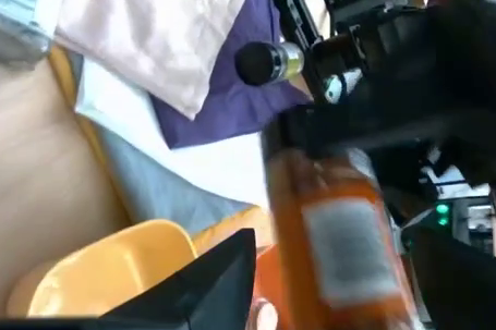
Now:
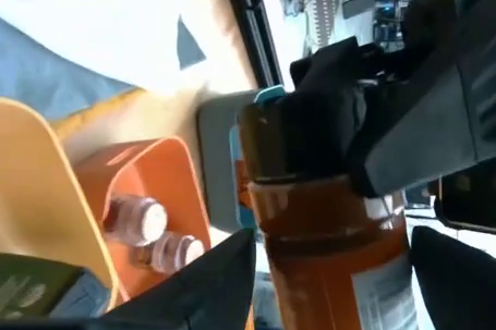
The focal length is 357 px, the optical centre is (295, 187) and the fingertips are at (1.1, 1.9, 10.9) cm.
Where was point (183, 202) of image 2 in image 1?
[285, 301]
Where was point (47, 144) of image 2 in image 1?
[188, 252]
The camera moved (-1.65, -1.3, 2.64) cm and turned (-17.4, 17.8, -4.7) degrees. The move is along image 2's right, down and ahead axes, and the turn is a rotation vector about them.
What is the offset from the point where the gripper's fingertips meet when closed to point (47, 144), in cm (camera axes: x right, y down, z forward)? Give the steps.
In image 1: (188, 252)
Lens distortion: small
Without the rotation = (188, 252) rotated by (17.4, -17.8, 4.7) degrees = (49, 128)
Parallax in y = 128 − 144 = -16 px
Pixels from centre = 128 − 187 = -59 px
Depth = (focal length × move down − pixels from centre × move ahead) ÷ parallax = (357 × (-1.3) − (-59) × 2.64) ÷ (-16) = (-464.1 − (-155.76)) ÷ (-16) = -308.34 ÷ (-16) = 19.3 cm
Right of the camera ≈ -13.6 cm
Down from the camera ≈ -2.4 cm
Offset = (right, down, depth) − fingertips = (-13.6, -2.4, 19.3) − (1.1, 1.9, 10.9) = (-14.7, -4.3, 8.4) cm
Between the fingers? no
